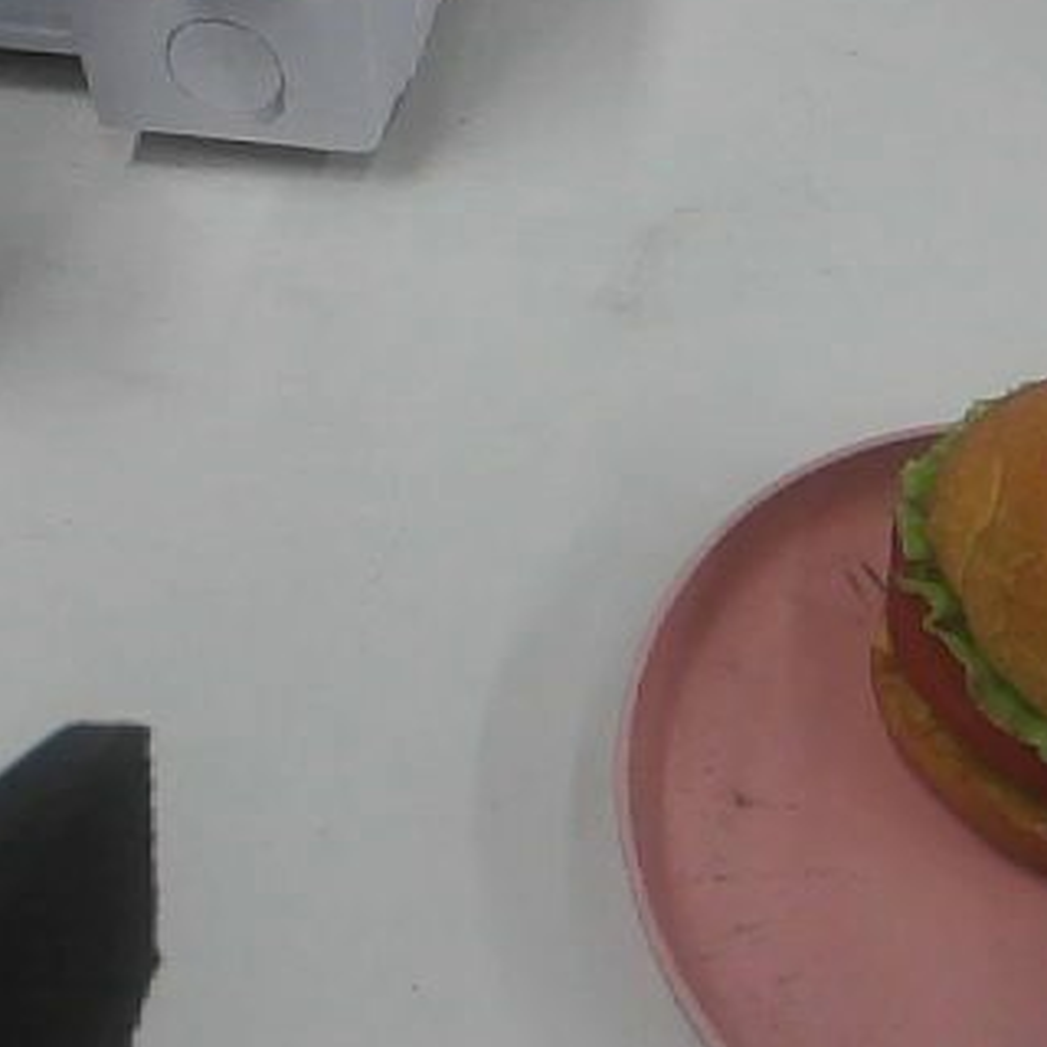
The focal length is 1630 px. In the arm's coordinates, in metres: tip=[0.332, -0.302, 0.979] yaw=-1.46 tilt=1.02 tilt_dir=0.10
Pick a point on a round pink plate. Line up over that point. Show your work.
Round pink plate: at (773, 921)
Going straight down, the gripper lands: below the picture
Offset right in the picture ≈ 0.047 m
Offset up in the picture ≈ 0.088 m
Picture right, in the arm's axes = (cos(yaw), sin(yaw)) = (cos(-1.46), sin(-1.46)) = (0.111, -0.994)
Picture up, in the arm's axes = (-sin(yaw), cos(yaw)) = (0.994, 0.111)
Move = offset right × picture right + offset up × picture up = 0.047 × (0.111, -0.994) + 0.088 × (0.994, 0.111) = (0.093, -0.037) m
New position = tip + move = (0.332, -0.302) + (0.093, -0.037) = (0.425, -0.339) m
Length of the move = √(0.093² + (-0.037)²) = 0.100 m
Already lined up (within 0.02 m)? 0.100 ≥ 0.02, so no
